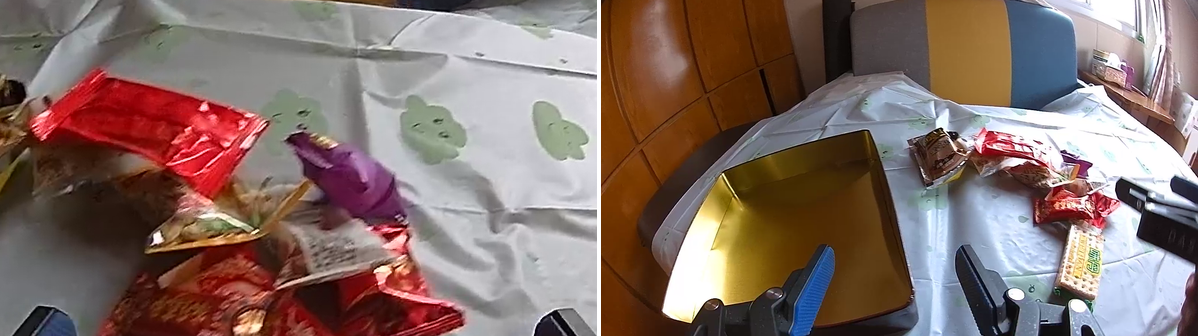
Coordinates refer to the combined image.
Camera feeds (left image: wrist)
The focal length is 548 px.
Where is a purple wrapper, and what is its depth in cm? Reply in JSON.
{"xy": [353, 180], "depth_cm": 24.9}
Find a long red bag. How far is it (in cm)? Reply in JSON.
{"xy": [157, 126], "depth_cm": 27.4}
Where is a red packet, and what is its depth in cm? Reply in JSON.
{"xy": [237, 322], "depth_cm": 19.5}
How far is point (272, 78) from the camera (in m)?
0.387
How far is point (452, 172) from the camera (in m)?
0.323
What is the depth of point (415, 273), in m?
0.242
